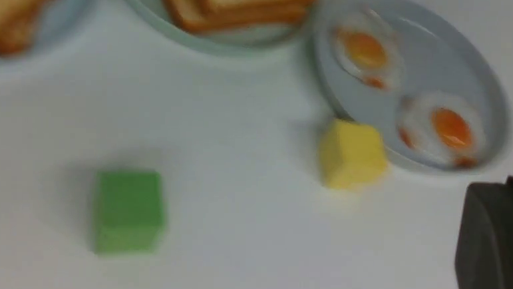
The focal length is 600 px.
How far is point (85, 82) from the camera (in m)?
0.40
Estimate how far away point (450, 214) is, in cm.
45.9
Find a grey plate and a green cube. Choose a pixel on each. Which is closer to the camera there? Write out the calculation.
Grey plate: at (448, 68), depth: about 56.0 cm
Green cube: at (129, 198), depth: about 32.9 cm
Comparison: 32.9 < 56.0
Closer to the camera: green cube
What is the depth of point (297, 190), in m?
0.42
